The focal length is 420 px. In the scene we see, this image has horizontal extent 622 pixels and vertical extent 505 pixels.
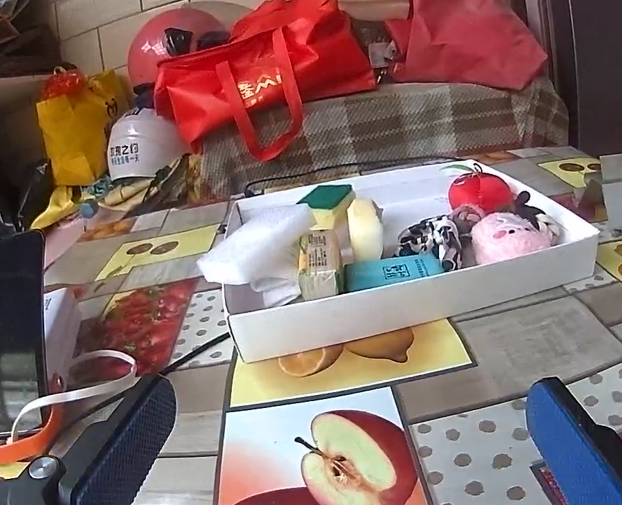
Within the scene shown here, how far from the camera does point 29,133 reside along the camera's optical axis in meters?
0.952

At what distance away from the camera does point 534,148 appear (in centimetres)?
64.8

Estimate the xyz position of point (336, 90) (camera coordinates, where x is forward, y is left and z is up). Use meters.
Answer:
(0.751, -0.044, 0.302)

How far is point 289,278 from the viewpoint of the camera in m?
0.309

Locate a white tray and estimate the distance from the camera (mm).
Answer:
(424,307), 282 mm

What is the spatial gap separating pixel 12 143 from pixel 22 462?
1074 millimetres

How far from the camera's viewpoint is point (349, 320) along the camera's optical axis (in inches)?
10.94

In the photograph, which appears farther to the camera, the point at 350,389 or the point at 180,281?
the point at 180,281

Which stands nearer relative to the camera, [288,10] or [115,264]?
[115,264]

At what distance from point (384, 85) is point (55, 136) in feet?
2.342

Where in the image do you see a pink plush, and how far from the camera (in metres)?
[510, 244], 0.297 metres

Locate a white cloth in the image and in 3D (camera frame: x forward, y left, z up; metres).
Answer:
(256,244), at (0.307, 0.039, 0.006)

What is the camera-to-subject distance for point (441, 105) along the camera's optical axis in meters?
0.722

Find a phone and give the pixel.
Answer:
(9,331)

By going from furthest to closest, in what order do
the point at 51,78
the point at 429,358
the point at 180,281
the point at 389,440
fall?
the point at 51,78 → the point at 180,281 → the point at 429,358 → the point at 389,440

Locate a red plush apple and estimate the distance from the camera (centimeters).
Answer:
[480, 190], 39.6 centimeters

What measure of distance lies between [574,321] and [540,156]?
43.9 centimetres

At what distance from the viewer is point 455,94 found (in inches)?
27.90

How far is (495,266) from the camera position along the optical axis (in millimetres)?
274

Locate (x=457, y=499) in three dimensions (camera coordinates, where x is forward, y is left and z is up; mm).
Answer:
(161, -64, -113)

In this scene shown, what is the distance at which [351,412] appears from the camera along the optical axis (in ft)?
0.751

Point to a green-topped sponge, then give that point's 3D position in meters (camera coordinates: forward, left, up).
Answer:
[331, 199], at (0.405, -0.019, 0.050)

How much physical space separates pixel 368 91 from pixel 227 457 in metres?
0.730
